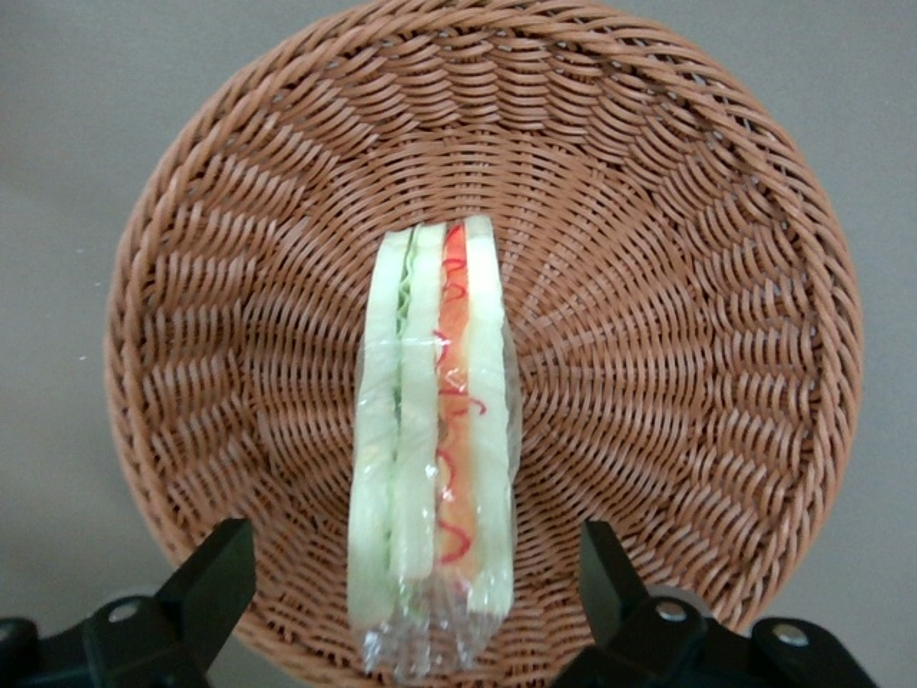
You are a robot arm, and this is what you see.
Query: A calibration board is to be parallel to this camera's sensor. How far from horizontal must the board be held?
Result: Approx. 9 deg
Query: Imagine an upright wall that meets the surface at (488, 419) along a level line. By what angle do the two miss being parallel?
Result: Approx. 52 deg
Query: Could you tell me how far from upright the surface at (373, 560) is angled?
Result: Approx. 62 deg
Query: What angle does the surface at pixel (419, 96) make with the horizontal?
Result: Approx. 63 deg
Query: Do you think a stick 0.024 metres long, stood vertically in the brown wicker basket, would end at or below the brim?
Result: Yep
